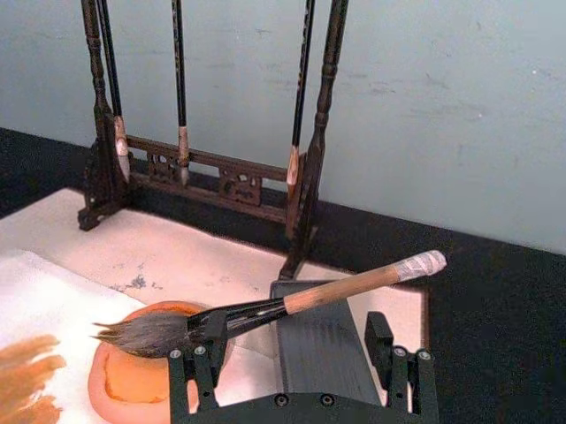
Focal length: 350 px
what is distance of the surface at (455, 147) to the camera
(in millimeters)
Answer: 430 mm
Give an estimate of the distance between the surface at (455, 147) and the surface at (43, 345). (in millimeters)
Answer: 475 mm
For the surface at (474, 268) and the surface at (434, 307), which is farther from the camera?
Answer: the surface at (474, 268)
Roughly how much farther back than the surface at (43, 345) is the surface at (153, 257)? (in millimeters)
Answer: 101 mm
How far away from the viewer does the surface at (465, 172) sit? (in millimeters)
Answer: 440 mm
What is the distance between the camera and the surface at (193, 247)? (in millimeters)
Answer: 398 mm
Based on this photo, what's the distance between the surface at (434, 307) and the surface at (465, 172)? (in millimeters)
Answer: 193 mm
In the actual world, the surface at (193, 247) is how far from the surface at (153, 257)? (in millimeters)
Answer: 44 mm
